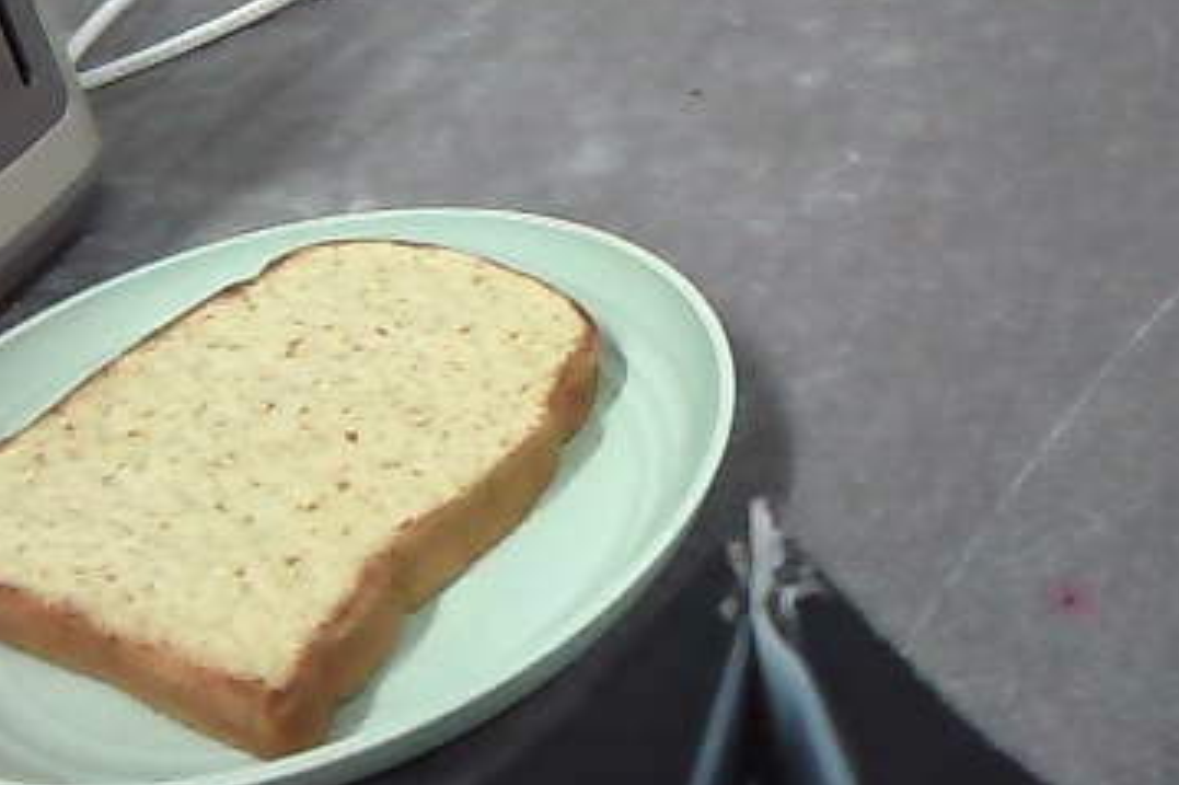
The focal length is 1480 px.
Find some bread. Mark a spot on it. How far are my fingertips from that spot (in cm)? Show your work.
Where the fingertips would meet: at (757, 580), depth ≈ 13.4 cm
Bread: at (218, 527), depth ≈ 30.9 cm
Ahead = object depth - fingertip depth = 30.9 - 13.4 = 17.5 cm
Right of the fingertips ≈ -11.2 cm
Down from the fingertips ≈ 2.3 cm
Distance = √(ahead² + right² + down²) = √(17.5² + (-11.2)² + 2.3²) = 20.9 cm
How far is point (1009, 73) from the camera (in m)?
0.50
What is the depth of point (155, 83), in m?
0.57
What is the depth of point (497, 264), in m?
0.39
